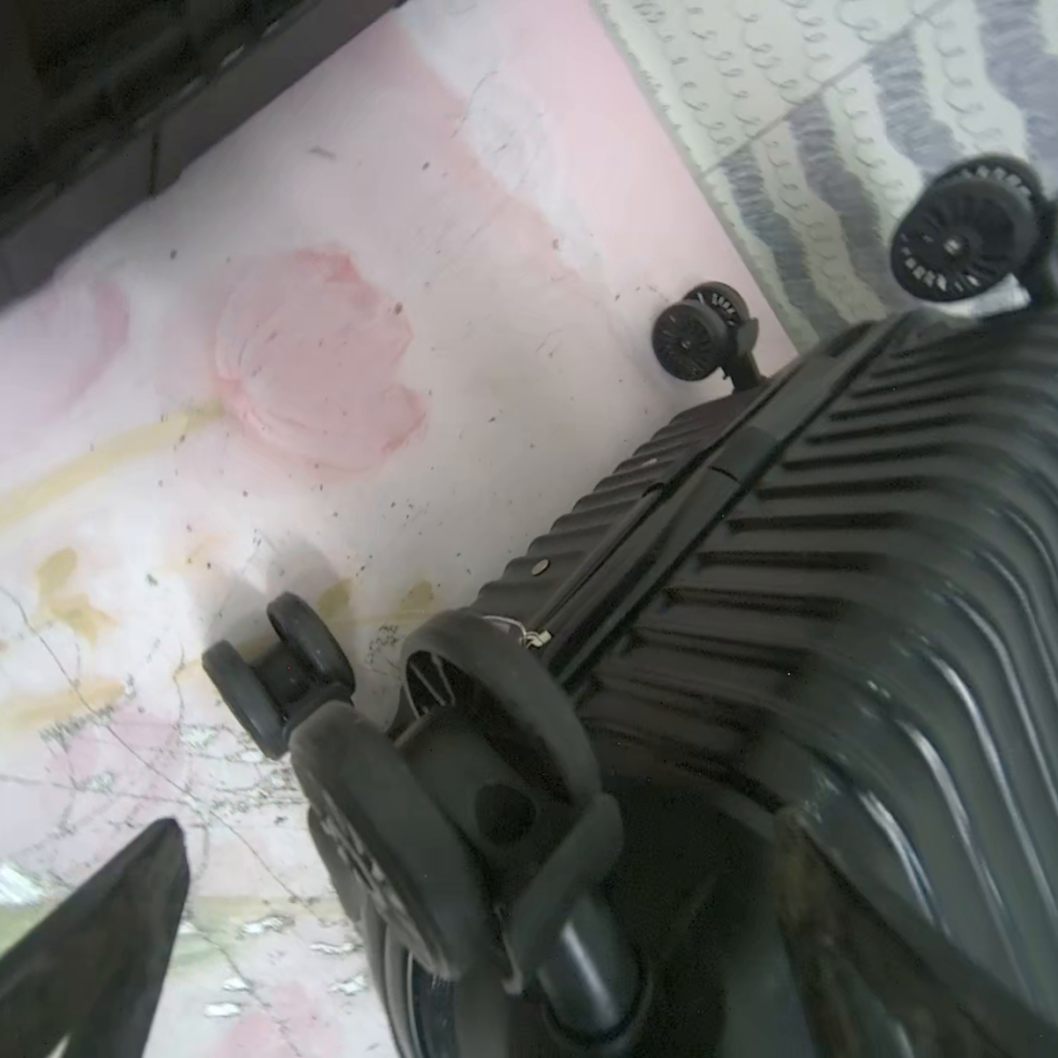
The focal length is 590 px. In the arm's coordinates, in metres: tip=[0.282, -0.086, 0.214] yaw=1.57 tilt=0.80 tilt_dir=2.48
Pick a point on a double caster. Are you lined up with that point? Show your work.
Double caster: at (451, 733)
Going straight down, the gripper lands at: (476, 848)
Offset right in the picture ≈ 0.004 m
Offset up in the picture ≈ 0.014 m
Picture right, in the arm's axes = (cos(yaw), sin(yaw)) = (cos(1.57), sin(1.57)) = (0.001, 1.000)
Picture up, in the arm's axes = (-sin(yaw), cos(yaw)) = (-1.000, 0.001)
Move = offset right × picture right + offset up × picture up = 0.004 × (0.001, 1.000) + 0.014 × (-1.000, 0.001) = (-0.014, 0.004) m
Target = tip + move = (0.282, -0.086) + (-0.014, 0.004) = (0.268, -0.082) m
Distance to move = √((-0.014)² + 0.004²) = 0.015 m
Lined up (within 0.02 m)? 0.015 < 0.02, so yes
